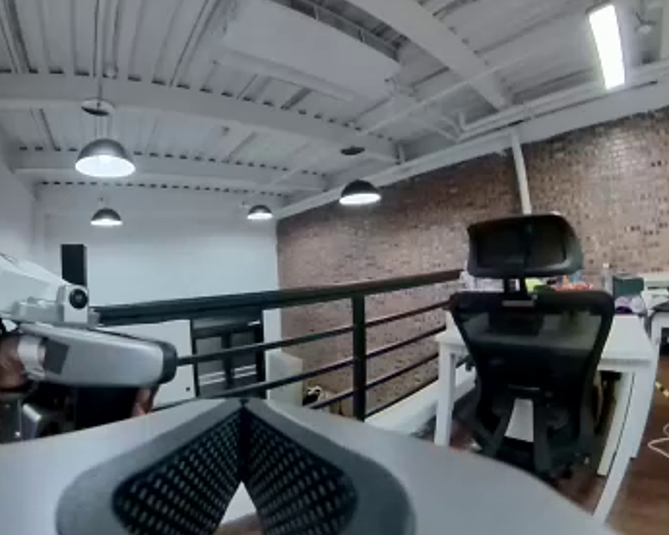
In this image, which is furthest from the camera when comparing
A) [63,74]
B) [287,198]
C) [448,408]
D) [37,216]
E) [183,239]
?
[287,198]

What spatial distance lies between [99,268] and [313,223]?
4.73 metres

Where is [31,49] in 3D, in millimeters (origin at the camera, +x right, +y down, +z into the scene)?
(-2278, -1832, 1169)

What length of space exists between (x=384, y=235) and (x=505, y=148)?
2339 mm

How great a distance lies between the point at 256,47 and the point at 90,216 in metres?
5.06

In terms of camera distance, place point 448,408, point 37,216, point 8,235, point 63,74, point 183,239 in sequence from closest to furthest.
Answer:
point 448,408, point 63,74, point 8,235, point 37,216, point 183,239

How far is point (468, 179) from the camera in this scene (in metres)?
4.10

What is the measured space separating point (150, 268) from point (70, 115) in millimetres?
3749

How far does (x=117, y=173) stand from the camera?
6.486ft

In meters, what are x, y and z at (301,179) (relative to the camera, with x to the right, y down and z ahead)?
(-0.639, -1.842, 5.960)

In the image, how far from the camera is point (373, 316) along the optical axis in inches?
216.31

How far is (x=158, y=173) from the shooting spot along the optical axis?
12.761 feet

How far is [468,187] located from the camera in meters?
4.10

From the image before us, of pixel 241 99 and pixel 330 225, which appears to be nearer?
pixel 241 99

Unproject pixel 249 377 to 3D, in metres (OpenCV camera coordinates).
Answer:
(-2.213, 3.032, 7.482)

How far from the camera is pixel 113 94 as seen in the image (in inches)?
76.05

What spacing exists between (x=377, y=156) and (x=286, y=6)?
10.419ft

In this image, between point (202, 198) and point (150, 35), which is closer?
point (150, 35)

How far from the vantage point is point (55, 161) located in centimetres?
277.8

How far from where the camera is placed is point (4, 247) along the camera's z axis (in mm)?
2396

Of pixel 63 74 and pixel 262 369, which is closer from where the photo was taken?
pixel 63 74

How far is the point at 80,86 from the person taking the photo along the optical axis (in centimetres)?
170.3

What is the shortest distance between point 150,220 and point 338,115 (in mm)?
4376
